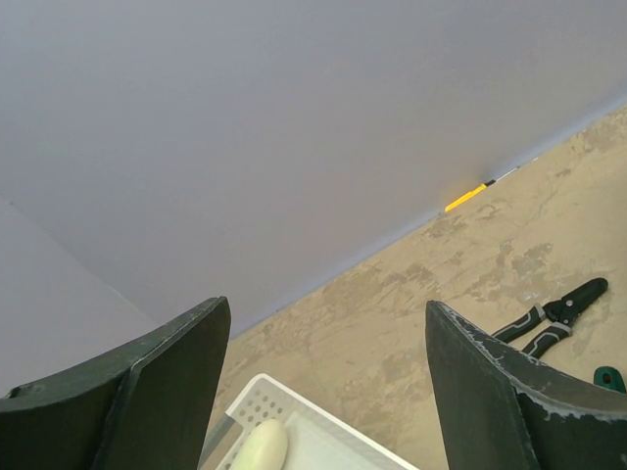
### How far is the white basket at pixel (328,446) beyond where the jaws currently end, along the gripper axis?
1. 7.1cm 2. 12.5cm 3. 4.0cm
1.

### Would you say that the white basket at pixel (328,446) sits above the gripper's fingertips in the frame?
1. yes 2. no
2.

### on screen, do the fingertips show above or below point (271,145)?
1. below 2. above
1.

